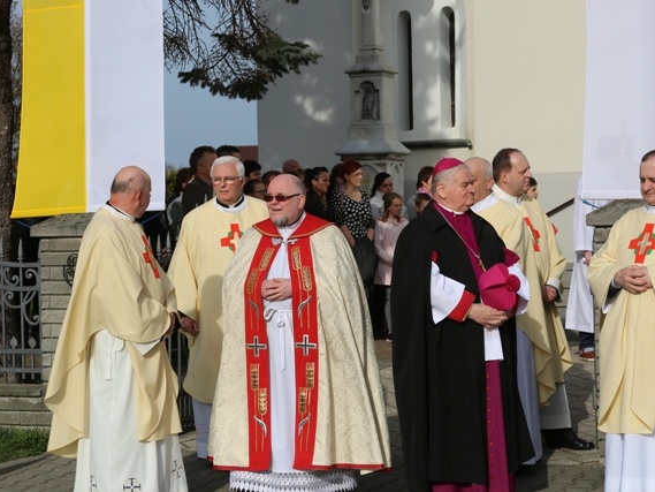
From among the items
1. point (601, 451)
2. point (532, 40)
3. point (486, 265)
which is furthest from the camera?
point (532, 40)

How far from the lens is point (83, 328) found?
801cm

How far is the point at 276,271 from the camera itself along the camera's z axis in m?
8.38

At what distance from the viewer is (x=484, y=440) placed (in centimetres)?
791

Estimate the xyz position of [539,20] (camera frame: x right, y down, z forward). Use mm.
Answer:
(3107, -3310, 21218)

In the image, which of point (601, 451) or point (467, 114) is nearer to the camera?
point (601, 451)

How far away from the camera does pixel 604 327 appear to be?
26.8 feet

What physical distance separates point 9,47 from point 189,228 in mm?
3203

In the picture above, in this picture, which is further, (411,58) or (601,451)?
(411,58)

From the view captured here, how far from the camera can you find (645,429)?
7841mm

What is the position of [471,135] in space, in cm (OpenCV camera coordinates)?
(225, -173, 2263)

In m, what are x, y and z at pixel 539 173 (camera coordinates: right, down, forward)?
(3.14, -1.07, 21.44)

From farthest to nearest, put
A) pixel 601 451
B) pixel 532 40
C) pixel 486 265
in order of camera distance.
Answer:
pixel 532 40 → pixel 601 451 → pixel 486 265

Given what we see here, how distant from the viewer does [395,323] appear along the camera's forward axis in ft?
26.4

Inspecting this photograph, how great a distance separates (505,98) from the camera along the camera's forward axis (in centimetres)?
2175

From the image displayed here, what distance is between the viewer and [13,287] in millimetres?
10995

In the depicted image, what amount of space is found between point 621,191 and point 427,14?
1424cm

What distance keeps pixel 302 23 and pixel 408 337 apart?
16.5 meters

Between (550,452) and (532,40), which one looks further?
(532,40)

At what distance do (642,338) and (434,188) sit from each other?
1.41 metres

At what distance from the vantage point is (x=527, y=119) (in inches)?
848

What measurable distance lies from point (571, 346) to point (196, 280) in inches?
280

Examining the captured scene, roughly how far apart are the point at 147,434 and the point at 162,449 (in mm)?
205
